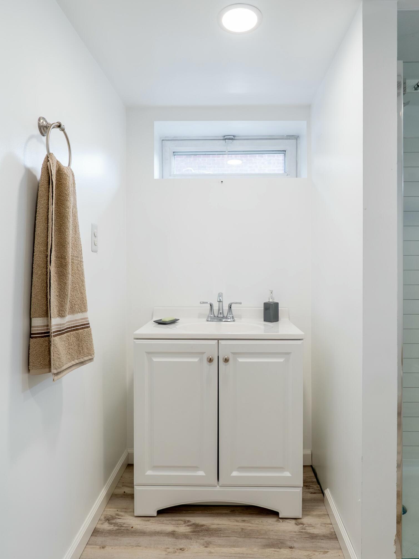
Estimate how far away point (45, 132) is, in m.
1.111
